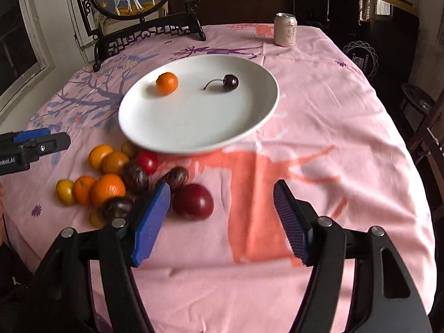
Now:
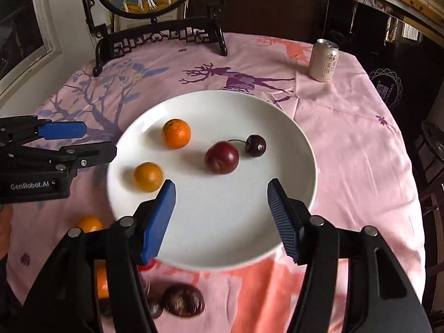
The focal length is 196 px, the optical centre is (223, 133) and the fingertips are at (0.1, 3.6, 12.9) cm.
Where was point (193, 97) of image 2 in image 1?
[179, 62]
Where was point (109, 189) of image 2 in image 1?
[121, 126]
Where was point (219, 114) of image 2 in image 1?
[200, 70]
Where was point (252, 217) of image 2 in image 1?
[233, 125]
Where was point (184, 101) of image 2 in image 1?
[172, 66]
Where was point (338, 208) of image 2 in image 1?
[305, 115]
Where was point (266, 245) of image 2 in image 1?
[244, 132]
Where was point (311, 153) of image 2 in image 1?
[276, 84]
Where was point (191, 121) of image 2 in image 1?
[178, 74]
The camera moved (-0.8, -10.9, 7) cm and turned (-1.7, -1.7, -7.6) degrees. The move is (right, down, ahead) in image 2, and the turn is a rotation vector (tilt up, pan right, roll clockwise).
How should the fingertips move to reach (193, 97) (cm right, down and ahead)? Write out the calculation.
Match in image 1: (179, 62)
Lens distortion: too large to triangulate
Depth ≈ 30.1 cm
Right of the camera ≈ -4.6 cm
Down from the camera ≈ -5.8 cm
From the fingertips = (right, down, depth) − fingertips = (-4.6, -5.8, 30.1) − (0.1, 3.6, 12.9) = (-4.7, -9.4, 17.2) cm
If I closed now, would that point be between the fingertips? no
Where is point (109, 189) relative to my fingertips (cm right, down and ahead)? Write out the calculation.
Match in image 1: (121, 126)
Lens distortion: too large to triangulate
Depth ≈ 18.9 cm
Right of the camera ≈ -13.0 cm
Down from the camera ≈ 6.3 cm
From the fingertips = (right, down, depth) − fingertips = (-13.0, 6.3, 18.9) − (0.1, 3.6, 12.9) = (-13.1, 2.7, 6.0) cm
If I closed now, would that point be between the fingertips? no
